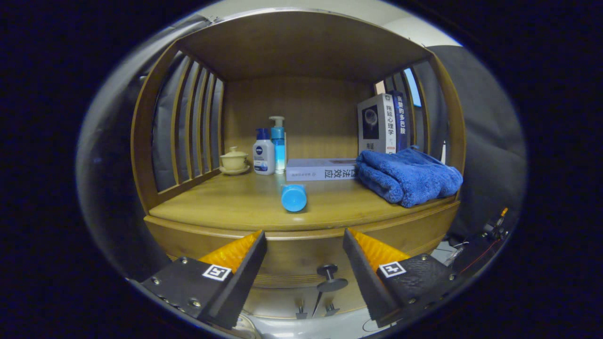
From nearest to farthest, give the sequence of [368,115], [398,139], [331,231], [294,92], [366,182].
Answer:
[331,231] → [366,182] → [398,139] → [368,115] → [294,92]

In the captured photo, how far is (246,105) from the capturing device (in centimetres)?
43.9

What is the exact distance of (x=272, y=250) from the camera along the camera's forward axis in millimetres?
149

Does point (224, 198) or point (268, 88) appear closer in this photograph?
point (224, 198)

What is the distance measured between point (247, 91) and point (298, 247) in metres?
0.539

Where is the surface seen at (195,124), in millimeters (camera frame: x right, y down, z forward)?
(-276, -147, 290)

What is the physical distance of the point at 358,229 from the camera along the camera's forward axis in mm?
162

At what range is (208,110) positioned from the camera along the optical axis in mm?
334

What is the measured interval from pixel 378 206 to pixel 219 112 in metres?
0.525

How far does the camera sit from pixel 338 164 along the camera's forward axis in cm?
37.2

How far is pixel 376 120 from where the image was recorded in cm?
36.7

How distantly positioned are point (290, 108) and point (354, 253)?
0.488 meters

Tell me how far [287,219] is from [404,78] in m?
0.478

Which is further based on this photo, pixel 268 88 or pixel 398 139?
pixel 268 88

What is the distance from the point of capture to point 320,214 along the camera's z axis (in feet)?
0.614

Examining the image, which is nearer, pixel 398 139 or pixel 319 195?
pixel 319 195

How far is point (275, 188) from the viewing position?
29.4 cm

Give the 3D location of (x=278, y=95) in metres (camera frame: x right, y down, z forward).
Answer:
(-0.094, -0.308, 0.444)

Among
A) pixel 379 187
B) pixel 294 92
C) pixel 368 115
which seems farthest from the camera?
pixel 294 92

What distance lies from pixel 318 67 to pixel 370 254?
20.45 inches

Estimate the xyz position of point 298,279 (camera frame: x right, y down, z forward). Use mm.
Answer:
(-11, 163, 164)

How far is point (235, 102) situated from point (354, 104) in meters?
0.417

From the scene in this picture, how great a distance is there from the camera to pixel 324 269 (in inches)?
6.31
